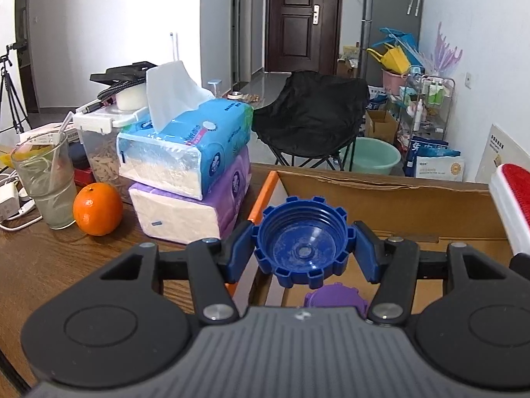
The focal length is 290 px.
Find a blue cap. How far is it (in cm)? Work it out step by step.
Pixel: (304, 241)
Opposite edges: (255, 242), (354, 243)
Apparent span = √((354 - 255)² + (243 - 242)²) = 99 px
True span ≈ 4.7 cm
Distance from the camera = focal length · true span / apparent span = 290 · 4.7 / 99 = 13.8 cm
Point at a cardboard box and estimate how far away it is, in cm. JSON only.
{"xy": [382, 126], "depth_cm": 199.8}
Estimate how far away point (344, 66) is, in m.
4.03
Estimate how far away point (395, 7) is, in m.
2.38
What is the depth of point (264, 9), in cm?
401.4
